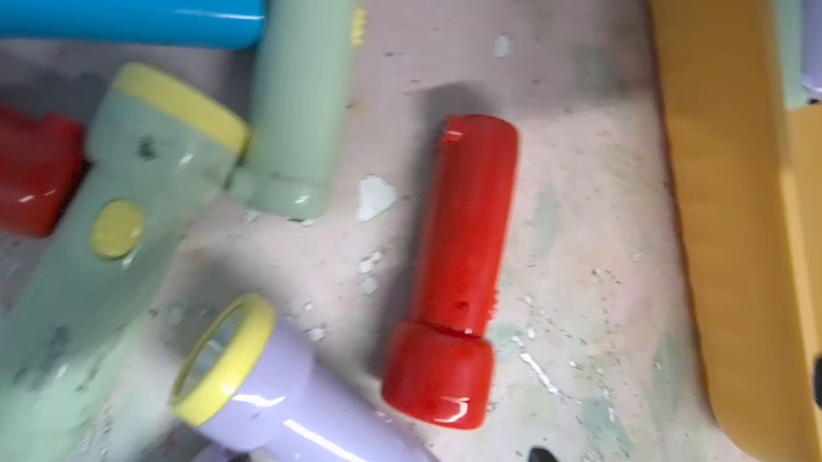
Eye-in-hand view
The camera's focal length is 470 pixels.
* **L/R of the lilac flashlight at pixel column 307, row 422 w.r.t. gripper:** left
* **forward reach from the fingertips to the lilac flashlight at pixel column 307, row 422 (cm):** 5.4
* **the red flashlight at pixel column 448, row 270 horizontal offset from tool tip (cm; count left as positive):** -2.4
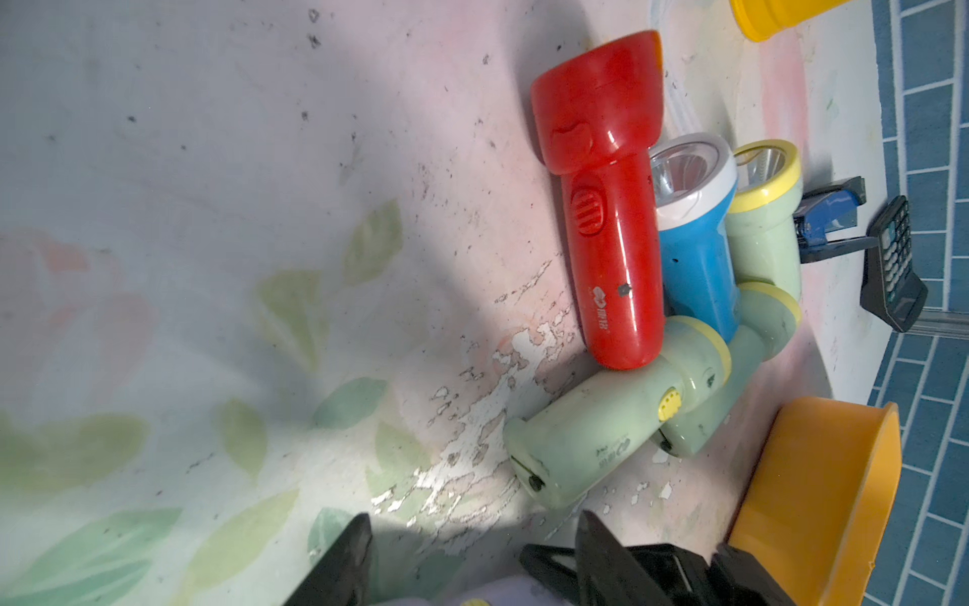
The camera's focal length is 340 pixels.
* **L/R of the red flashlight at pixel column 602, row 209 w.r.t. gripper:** right
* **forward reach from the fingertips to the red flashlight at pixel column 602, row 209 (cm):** 7.2
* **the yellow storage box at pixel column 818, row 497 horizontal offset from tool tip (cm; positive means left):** -29.6
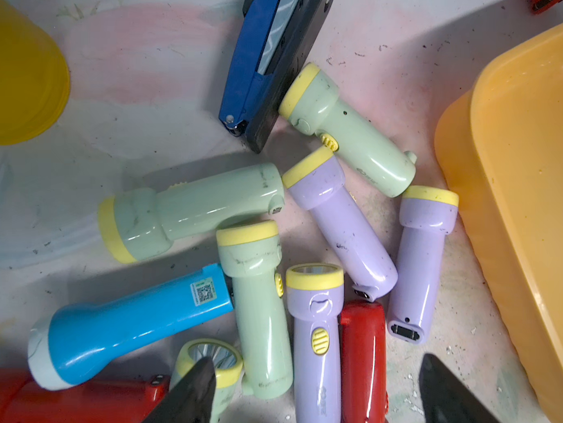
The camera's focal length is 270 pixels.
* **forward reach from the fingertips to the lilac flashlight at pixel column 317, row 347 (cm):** 7.2
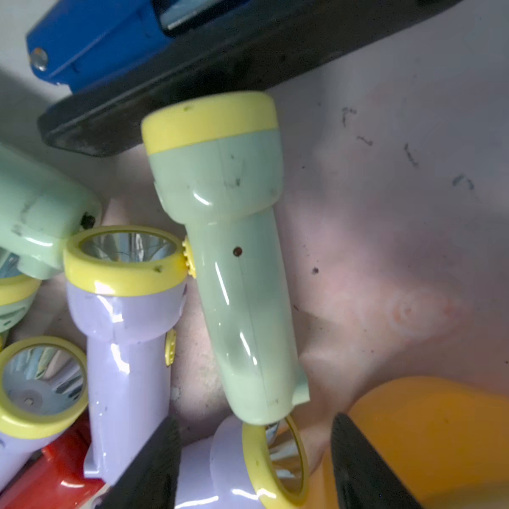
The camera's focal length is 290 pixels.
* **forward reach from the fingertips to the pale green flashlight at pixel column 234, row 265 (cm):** 2.4
